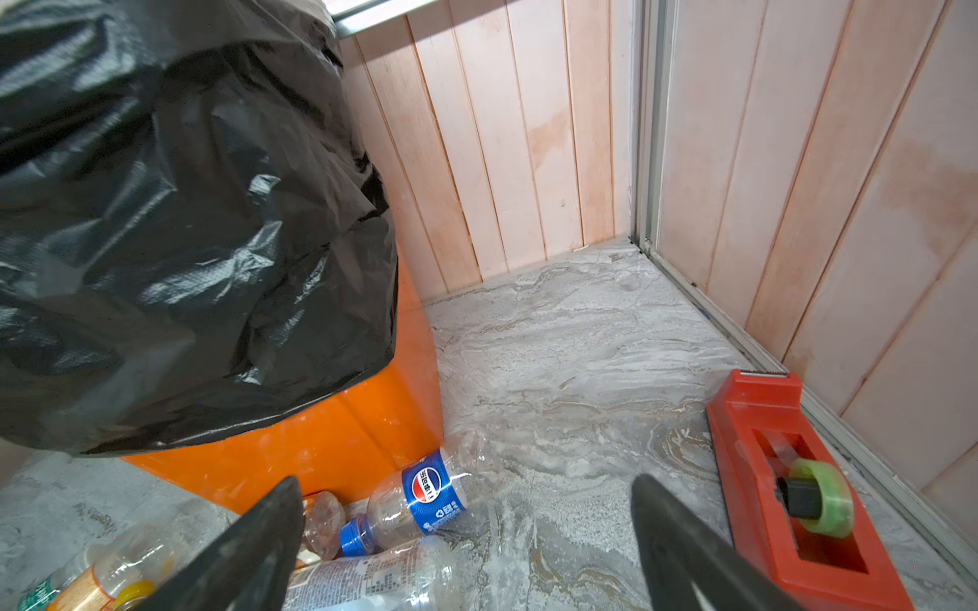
Q1. To keep clear of the blue cap seen at (x=358, y=544), should the operator jog the gripper to the left or right, as seen in the camera image?
A1. right

Q2. Suppose a camera move to centre the black bag seen at (x=198, y=253) is too large. Which side of centre will the black bag seen at (x=198, y=253) end up on, right or left?
A2. right

